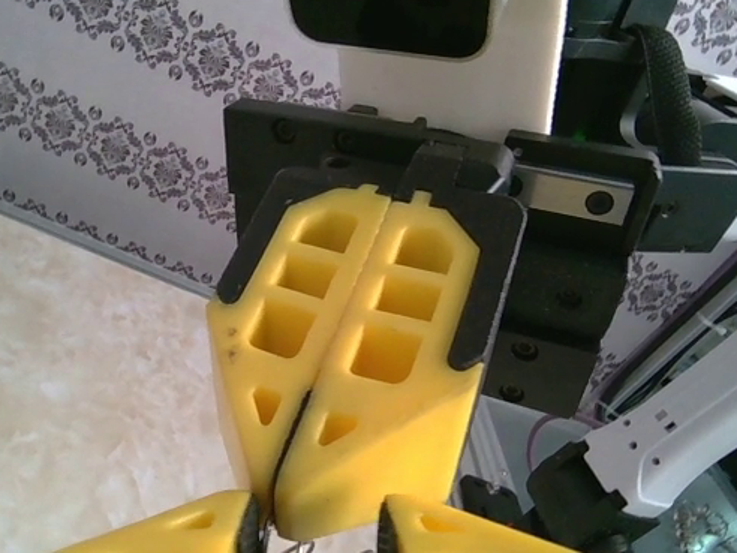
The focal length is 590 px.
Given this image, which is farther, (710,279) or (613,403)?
(613,403)

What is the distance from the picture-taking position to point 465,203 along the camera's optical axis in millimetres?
119

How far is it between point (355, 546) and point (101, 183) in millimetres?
461

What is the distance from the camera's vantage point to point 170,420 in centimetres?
46.4

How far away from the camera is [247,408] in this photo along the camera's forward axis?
0.10m

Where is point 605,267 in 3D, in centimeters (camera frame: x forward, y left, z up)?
(14.3, -5.5, 0.2)

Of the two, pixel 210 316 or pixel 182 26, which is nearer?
pixel 210 316

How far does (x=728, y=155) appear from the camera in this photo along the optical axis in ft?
0.75

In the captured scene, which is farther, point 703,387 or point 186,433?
point 186,433

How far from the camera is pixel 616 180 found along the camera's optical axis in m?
0.14

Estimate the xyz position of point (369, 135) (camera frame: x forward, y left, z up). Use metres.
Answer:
(0.139, 0.000, 0.032)

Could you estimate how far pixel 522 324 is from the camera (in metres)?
0.15

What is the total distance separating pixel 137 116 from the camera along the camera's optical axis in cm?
59.9

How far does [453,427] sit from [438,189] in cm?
4.8

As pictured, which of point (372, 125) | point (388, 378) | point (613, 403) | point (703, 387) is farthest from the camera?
point (613, 403)

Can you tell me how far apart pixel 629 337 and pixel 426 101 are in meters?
0.77

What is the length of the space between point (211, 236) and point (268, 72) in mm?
197

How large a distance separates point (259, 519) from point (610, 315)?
0.10 m

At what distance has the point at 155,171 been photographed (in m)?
0.63

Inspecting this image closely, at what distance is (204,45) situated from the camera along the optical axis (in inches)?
22.44

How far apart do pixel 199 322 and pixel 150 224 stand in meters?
0.16

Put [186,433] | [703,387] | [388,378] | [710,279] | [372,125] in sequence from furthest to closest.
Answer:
[710,279] > [186,433] > [703,387] > [372,125] > [388,378]

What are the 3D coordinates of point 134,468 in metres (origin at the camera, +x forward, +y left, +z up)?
(0.412, 0.172, -0.141)
